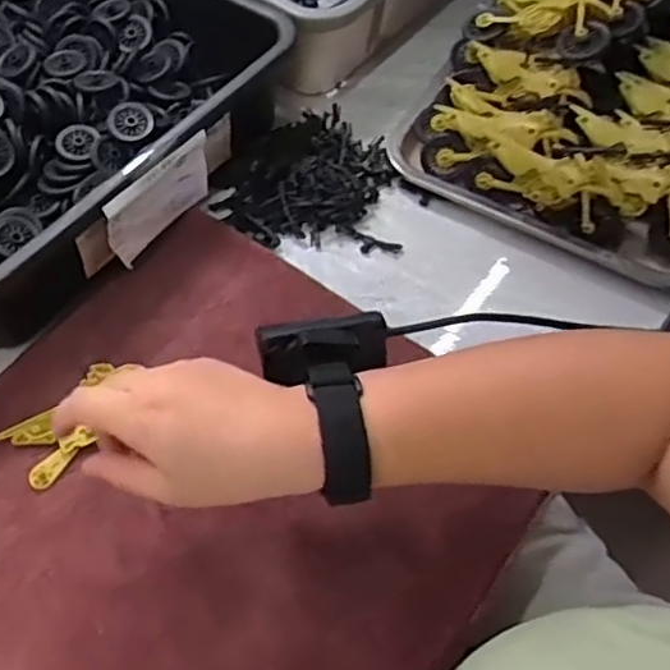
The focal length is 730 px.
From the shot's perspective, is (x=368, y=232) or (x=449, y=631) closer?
(x=449, y=631)

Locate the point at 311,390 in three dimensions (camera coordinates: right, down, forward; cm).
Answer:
(-1.4, 2.7, 36.9)

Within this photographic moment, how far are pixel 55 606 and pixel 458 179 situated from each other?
44.7 cm

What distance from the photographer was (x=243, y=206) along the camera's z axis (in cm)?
58.8

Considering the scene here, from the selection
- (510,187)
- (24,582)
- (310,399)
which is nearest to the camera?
(310,399)

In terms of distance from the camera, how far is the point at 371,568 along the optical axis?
17.92 inches

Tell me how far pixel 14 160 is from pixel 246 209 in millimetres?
190

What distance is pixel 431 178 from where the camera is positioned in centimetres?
61.2

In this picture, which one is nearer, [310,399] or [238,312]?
[310,399]

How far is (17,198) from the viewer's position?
0.543 metres

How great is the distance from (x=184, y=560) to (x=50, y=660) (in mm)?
93

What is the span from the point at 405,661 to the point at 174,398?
0.708 ft

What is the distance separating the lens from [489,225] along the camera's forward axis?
60.7 cm

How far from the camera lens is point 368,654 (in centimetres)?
44.2

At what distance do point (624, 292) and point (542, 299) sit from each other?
5.6cm

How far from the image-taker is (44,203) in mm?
546

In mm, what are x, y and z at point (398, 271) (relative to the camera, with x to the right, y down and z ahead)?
(46, -51, 586)

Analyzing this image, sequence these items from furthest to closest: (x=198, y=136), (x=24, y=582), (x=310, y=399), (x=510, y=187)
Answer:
(x=510, y=187) → (x=198, y=136) → (x=24, y=582) → (x=310, y=399)

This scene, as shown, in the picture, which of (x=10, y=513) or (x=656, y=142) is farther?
(x=656, y=142)

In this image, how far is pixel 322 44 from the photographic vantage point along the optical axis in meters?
0.621

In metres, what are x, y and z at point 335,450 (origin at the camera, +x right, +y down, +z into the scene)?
(-0.002, 0.055, 0.360)

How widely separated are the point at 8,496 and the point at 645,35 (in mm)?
651

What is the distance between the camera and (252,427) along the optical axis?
0.359 m
